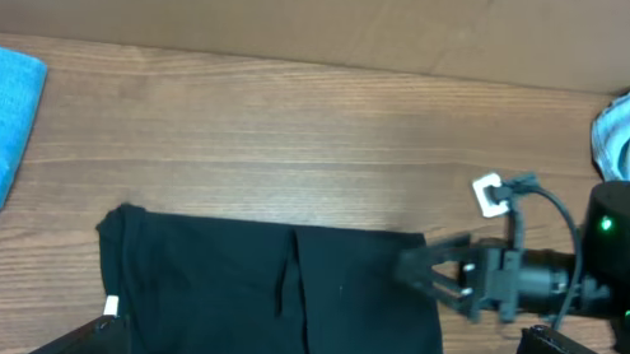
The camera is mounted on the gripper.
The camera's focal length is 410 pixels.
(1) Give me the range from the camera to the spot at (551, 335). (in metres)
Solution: 0.083m from the camera.
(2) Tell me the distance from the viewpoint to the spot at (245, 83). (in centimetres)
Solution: It's roughly 59.5cm from the lens.
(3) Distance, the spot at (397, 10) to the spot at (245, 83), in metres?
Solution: ~0.230m
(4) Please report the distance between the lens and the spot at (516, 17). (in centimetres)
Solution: 57.8cm from the camera.
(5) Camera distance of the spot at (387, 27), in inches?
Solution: The spot at (387, 27) sits about 22.7in away.
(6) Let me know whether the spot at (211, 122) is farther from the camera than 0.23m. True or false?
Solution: true
